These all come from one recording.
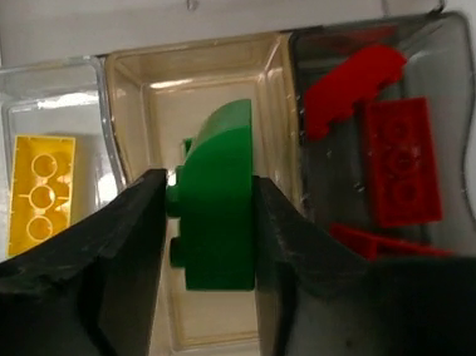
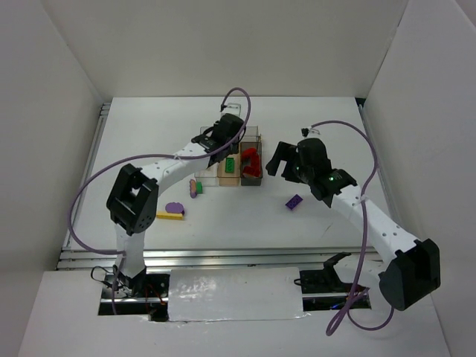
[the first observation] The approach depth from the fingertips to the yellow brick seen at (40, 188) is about 0.05 m.
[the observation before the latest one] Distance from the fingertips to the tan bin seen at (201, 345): 0.16 m.
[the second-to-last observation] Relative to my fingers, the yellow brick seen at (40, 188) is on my left.
